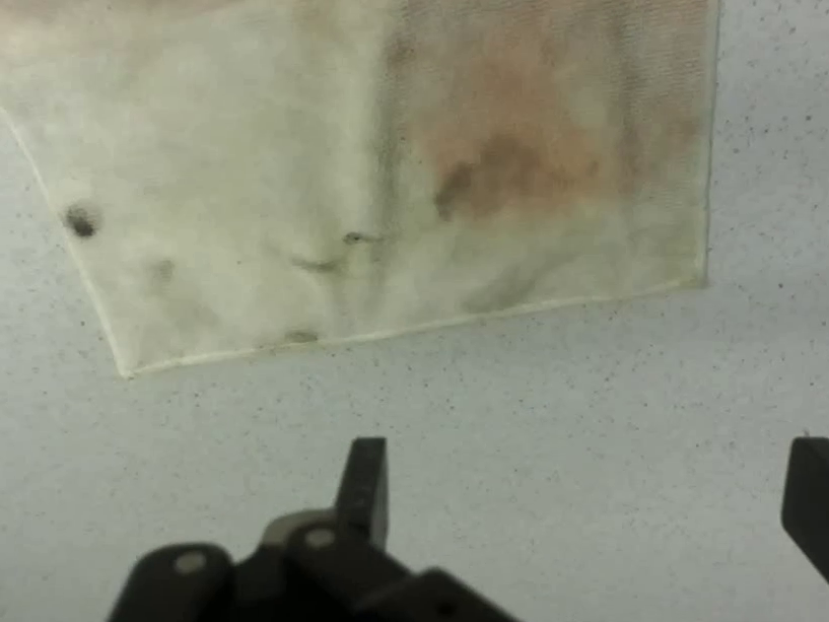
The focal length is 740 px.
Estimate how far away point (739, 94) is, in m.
0.31
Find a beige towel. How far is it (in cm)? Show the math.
Position in the image: (339, 168)
Opposite edges: (45, 187), (704, 187)
Size in the image = 704 - 45 = 659 px
Actual size: about 29.2 cm
Distance from the camera = focal length * actual size / size in the image = 740 * 29.2 / 659 = 32.8 cm
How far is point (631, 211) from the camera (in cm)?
33.5
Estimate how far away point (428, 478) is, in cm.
43.6
